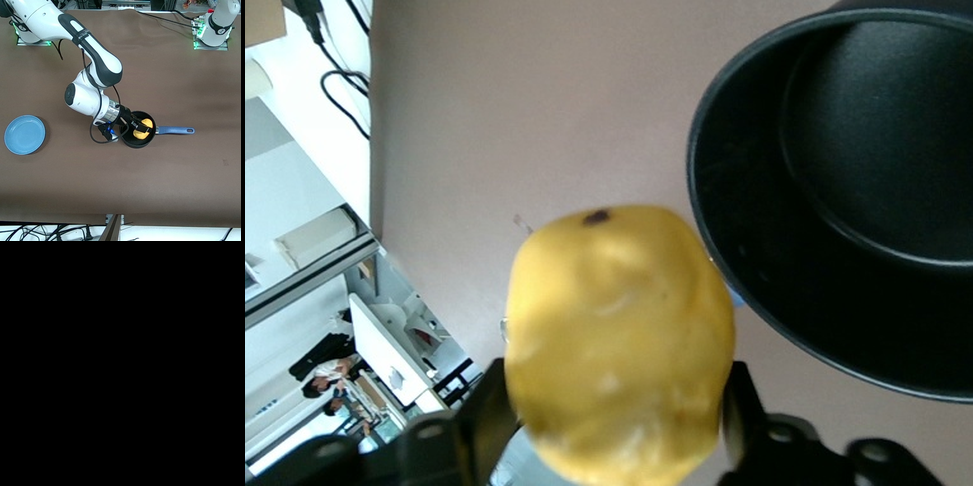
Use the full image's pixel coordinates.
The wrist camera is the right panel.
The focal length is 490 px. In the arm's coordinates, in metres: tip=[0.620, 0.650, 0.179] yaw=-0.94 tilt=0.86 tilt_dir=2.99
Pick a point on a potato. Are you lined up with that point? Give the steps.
Potato: pixel (621, 345)
Going straight down, the gripper lands at: (837, 147)
Offset right in the picture ~ 0.007 m (measured in the arm's xy plane; from this camera angle, the point appears left of the landing spot)
Offset up in the picture ~ 0.033 m (measured in the arm's xy plane; from this camera angle, the point appears below the landing spot)
Picture right, in the arm's axes = (cos(yaw), sin(yaw)) = (cos(-0.94), sin(-0.94)) = (0.590, -0.808)
Picture up, in the arm's axes = (-sin(yaw), cos(yaw)) = (0.808, 0.590)
Move = offset right * picture right + offset up * picture up = 0.007 * (0.590, -0.808) + 0.033 * (0.808, 0.590) = (0.031, 0.014) m
Target = tip + move = (0.620, 0.650) + (0.031, 0.014) = (0.651, 0.664) m
Distance to move = sqrt(0.031**2 + 0.014**2) = 0.034 m
Lined up (within 0.02 m)? 0.034 >= 0.02, so no
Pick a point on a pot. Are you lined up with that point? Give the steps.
Pot: pixel (906, 188)
Going straight down, the gripper lands at: (837, 147)
Offset right in the picture ~ 0.040 m
Offset up in the picture ~ -0.010 m
Picture right, in the arm's axes = (cos(yaw), sin(yaw)) = (cos(-0.94), sin(-0.94)) = (0.590, -0.808)
Picture up, in the arm's axes = (-sin(yaw), cos(yaw)) = (0.808, 0.590)
Move = offset right * picture right + offset up * picture up = 0.040 * (0.590, -0.808) + (-0.010) * (0.808, 0.590) = (0.016, -0.038) m
Target = tip + move = (0.620, 0.650) + (0.016, -0.038) = (0.636, 0.612) m
Distance to move = sqrt(0.016**2 + (-0.038)**2) = 0.041 m
Lined up (within 0.02 m)? 0.041 >= 0.02, so no
